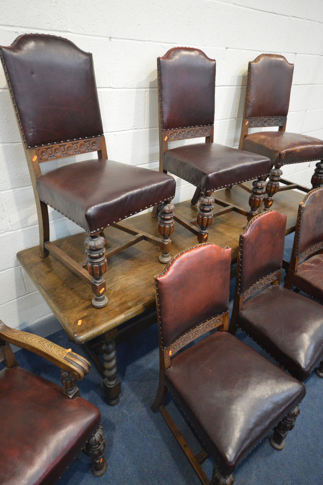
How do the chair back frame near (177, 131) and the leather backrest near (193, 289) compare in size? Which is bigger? The chair back frame.
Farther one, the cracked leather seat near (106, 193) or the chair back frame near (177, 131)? The chair back frame.
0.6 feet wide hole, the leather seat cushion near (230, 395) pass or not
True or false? False.
